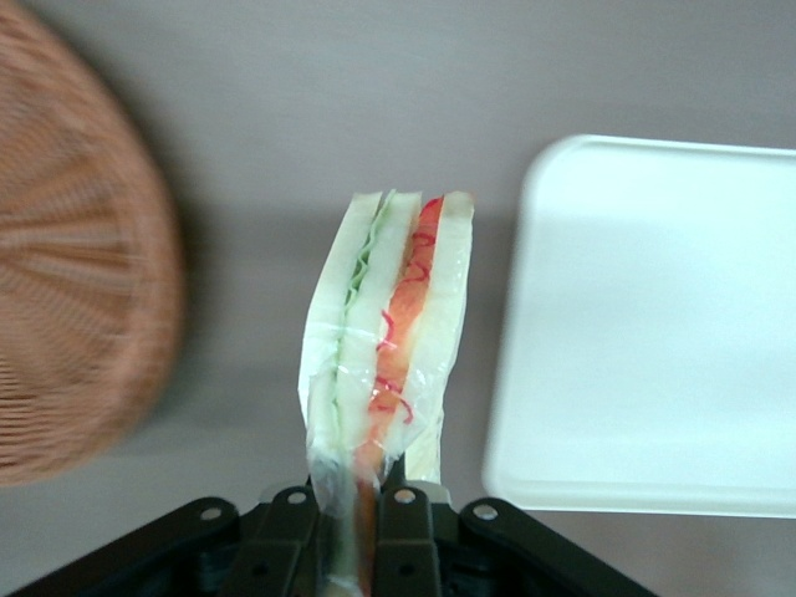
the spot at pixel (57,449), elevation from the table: 4.6 cm
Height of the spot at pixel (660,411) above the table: 0.0 cm
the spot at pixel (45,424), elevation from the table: 3.2 cm
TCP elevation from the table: 16.2 cm
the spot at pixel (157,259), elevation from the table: 5.5 cm
